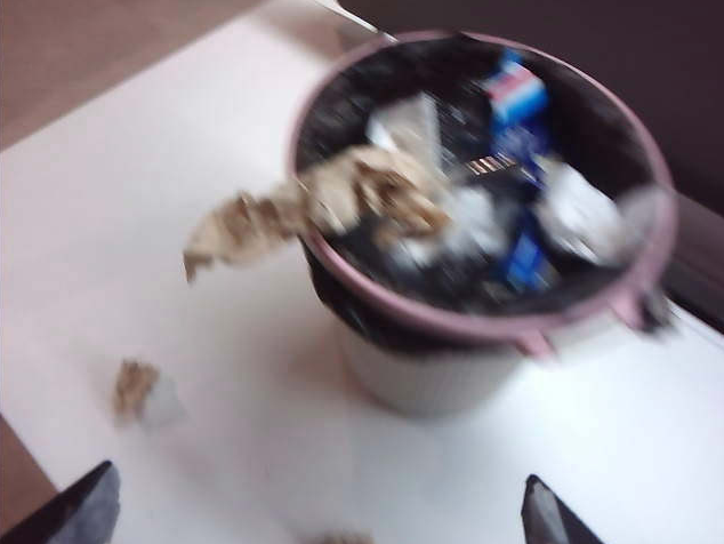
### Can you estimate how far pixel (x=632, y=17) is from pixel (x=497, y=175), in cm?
~34.9 centimetres

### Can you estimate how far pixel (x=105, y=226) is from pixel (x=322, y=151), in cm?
~39.2 centimetres

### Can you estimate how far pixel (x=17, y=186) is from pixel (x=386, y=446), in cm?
~55.5 centimetres

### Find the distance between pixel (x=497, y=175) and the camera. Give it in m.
0.341 metres, roughly.

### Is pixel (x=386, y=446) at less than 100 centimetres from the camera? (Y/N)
Y

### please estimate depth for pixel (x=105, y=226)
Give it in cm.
Somewhere near 62.9 centimetres.

